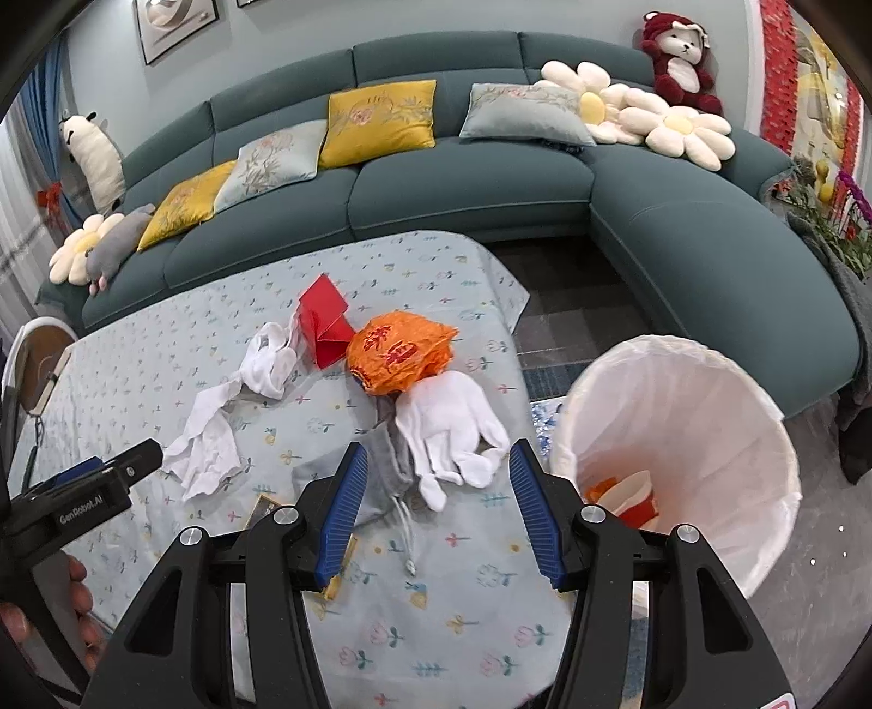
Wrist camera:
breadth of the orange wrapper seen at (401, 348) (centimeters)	9.2
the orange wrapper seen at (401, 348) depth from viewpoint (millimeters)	290
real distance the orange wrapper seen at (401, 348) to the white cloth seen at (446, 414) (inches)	2.9
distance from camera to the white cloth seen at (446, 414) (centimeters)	25.5
